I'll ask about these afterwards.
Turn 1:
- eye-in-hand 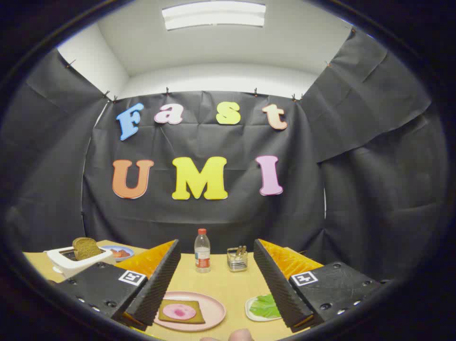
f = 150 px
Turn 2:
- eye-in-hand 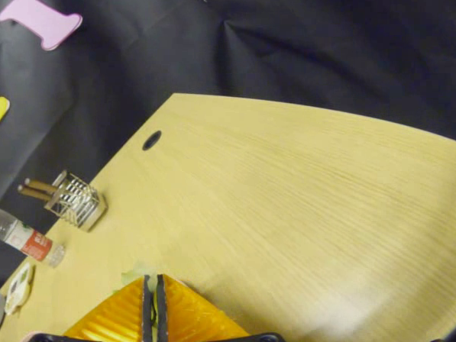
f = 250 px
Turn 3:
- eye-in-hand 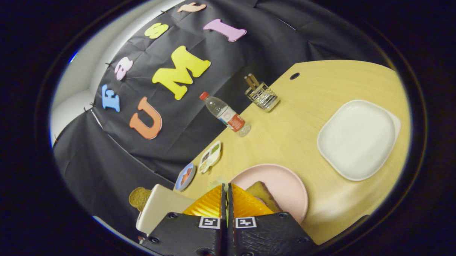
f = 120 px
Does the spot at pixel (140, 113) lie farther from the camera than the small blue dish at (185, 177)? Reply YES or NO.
YES

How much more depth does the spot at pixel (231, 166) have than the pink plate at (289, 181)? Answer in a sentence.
The camera's distance to the spot at pixel (231, 166) is greater than its distance to the pink plate at (289, 181) by 0.210 m.

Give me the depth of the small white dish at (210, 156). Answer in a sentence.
Looking through the camera, the small white dish at (210, 156) is about 0.534 m away.

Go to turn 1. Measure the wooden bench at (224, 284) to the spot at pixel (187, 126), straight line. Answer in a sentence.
The straight-line distance between the wooden bench at (224, 284) and the spot at pixel (187, 126) is 1.128 m.

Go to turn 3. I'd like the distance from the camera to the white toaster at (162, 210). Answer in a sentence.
In camera coordinates, the white toaster at (162, 210) has a depth of 0.198 m.

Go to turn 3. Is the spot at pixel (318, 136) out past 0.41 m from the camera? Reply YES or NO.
NO

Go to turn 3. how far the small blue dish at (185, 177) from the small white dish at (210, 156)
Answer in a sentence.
From the small blue dish at (185, 177) to the small white dish at (210, 156) it is 0.224 m.

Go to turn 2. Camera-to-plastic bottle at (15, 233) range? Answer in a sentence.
The plastic bottle at (15, 233) is at a depth of 0.317 m.

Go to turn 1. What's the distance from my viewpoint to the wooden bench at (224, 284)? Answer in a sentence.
The photo places the wooden bench at (224, 284) at a depth of 0.379 m.

